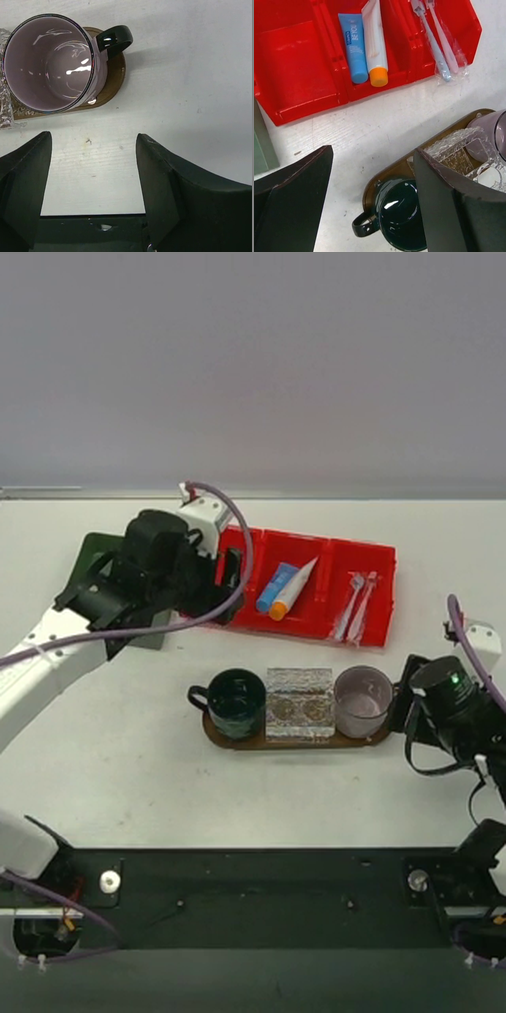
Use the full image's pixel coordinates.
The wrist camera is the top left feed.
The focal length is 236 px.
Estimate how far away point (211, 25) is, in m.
0.279
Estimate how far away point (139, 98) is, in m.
0.304
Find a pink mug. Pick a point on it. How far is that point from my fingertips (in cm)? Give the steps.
Where the fingertips would meet: pixel (92, 137), depth ≈ 14.9 cm
Pink mug: pixel (51, 61), depth ≈ 28.3 cm
Forward = object depth − fingertip depth = 28.3 − 14.9 = 13.4 cm
Right of the fingertips ≈ -5.3 cm
Down from the fingertips ≈ -7.5 cm
Straight-line distance = √(forward² + right² + down²) = √(13.4² + (-5.3)² + (-7.5)²) = 16.2 cm
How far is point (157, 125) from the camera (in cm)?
30.1
